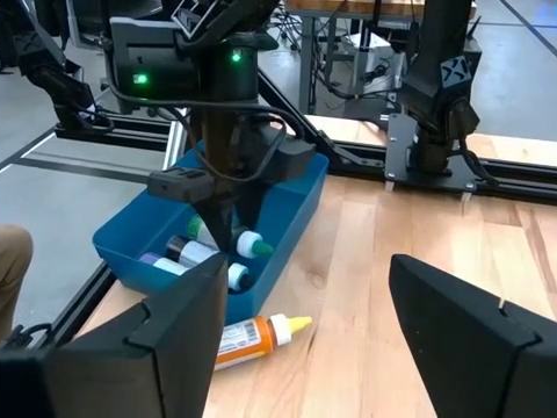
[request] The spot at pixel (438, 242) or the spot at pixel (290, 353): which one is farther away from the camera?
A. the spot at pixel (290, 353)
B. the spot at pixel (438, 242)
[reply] B
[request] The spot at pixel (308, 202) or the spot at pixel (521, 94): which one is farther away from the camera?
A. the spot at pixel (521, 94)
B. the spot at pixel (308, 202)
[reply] A
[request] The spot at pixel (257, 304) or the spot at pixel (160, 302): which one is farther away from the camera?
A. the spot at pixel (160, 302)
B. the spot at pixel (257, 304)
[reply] B
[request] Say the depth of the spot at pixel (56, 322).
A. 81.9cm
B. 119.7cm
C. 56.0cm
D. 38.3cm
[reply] D
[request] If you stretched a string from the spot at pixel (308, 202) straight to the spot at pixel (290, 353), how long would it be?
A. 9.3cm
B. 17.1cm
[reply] B
